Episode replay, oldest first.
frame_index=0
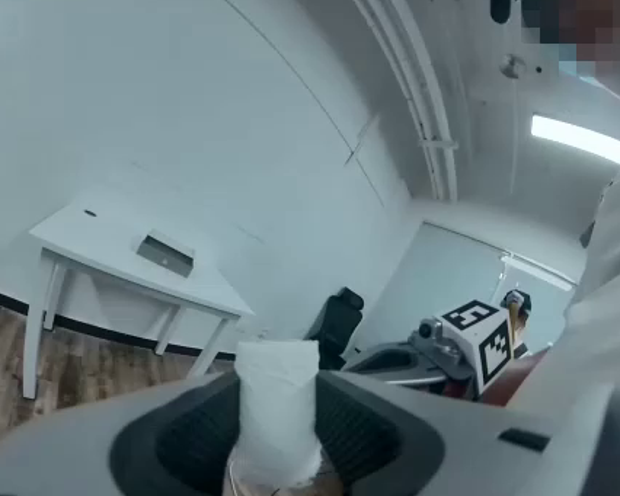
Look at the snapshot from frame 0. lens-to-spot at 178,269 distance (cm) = 74.6
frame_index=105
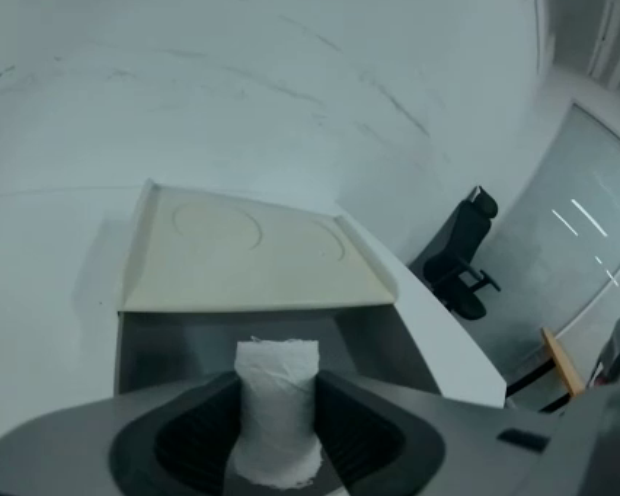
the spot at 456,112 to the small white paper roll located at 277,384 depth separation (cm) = 55.7
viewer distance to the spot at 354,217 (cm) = 69.8
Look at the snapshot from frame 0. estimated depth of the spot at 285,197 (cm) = 145.2
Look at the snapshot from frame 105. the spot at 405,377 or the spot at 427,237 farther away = spot at 427,237
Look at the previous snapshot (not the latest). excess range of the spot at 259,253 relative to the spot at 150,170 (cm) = 60.8
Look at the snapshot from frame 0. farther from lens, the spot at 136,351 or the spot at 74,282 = spot at 136,351
